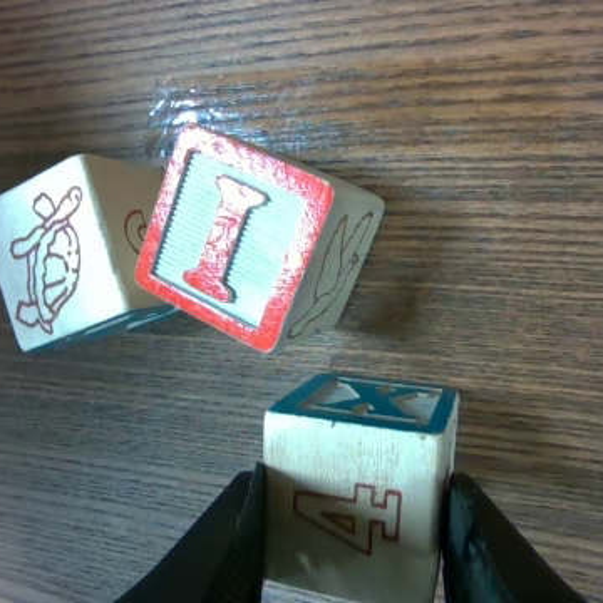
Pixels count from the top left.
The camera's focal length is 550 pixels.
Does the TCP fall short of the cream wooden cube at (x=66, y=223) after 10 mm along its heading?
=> Yes
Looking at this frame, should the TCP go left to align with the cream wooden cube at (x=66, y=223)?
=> Yes
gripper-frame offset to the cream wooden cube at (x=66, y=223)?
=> Left 53 mm / up 43 mm / forward 24 mm
